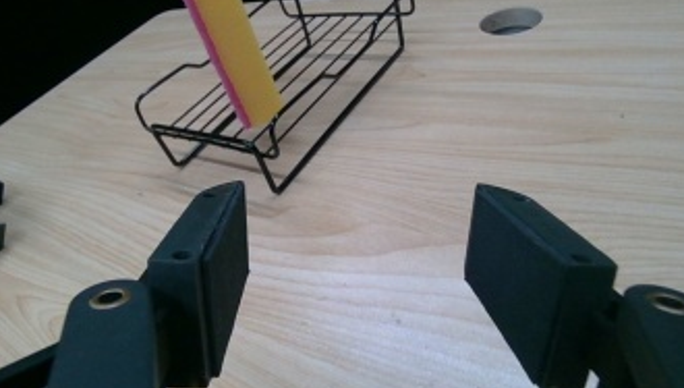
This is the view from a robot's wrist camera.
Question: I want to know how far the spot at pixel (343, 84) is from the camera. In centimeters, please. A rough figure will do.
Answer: Depth: 39 centimeters.

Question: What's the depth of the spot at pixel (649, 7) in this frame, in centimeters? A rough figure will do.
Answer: Somewhere near 35 centimeters.

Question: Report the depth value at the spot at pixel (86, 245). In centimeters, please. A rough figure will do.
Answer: About 32 centimeters from the camera.

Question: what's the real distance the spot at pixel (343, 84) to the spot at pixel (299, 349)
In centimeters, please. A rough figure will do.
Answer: That's roughly 24 centimeters.

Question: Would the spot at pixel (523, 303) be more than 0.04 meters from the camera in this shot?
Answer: yes

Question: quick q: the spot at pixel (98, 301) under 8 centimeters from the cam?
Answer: yes

